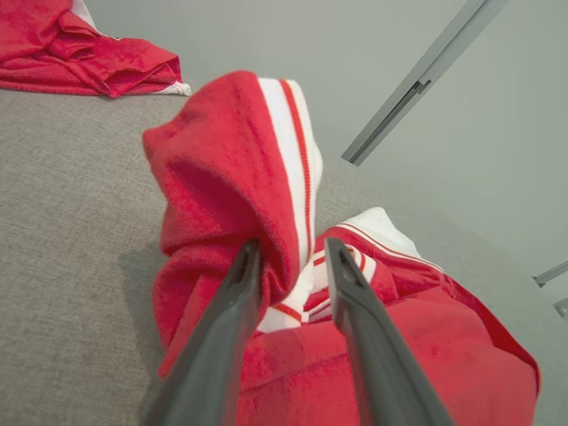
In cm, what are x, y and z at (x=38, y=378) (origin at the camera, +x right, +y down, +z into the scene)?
(-9.6, 6.5, 11.5)

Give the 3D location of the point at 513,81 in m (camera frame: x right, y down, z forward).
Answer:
(0.518, -0.297, 0.614)

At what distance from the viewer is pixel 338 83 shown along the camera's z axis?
62.1 centimetres

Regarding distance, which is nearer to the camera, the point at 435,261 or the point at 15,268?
the point at 15,268

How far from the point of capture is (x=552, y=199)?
852 mm

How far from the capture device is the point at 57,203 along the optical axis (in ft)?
0.533

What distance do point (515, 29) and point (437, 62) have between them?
159mm

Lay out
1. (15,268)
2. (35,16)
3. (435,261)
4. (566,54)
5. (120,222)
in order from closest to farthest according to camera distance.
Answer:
(15,268) → (120,222) → (35,16) → (435,261) → (566,54)

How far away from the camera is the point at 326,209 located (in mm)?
292

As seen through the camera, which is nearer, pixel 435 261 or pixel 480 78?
pixel 435 261

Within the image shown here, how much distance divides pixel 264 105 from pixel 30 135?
178 millimetres

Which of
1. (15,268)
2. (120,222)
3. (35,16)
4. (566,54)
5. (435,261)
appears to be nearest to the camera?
(15,268)

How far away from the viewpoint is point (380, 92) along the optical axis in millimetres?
636

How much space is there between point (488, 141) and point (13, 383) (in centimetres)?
91.4

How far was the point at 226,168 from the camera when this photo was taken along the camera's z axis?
0.086m

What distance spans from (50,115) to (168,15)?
449mm

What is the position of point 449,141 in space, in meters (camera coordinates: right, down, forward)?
(0.425, -0.184, 0.726)

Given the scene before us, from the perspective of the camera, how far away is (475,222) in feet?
3.057

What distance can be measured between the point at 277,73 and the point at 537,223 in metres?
0.987

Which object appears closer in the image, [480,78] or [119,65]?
[119,65]

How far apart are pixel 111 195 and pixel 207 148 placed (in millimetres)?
126

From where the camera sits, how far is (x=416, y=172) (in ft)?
2.617

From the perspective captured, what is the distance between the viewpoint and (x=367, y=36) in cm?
55.6
